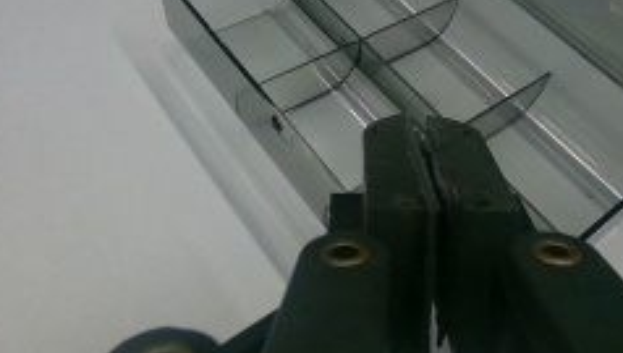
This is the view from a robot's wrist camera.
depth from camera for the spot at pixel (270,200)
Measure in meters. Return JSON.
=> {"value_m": 0.223}
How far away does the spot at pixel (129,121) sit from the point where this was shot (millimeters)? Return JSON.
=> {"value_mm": 241}
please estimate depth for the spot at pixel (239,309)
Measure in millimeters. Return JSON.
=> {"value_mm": 200}
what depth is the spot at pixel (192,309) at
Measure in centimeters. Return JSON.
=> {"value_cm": 19.9}
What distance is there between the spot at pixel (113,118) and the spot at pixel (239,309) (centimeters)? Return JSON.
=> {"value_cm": 9.9}
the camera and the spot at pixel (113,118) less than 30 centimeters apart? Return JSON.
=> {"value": true}
